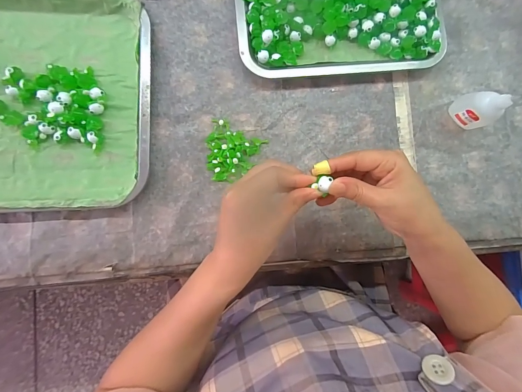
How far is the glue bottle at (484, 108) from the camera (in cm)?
36.3
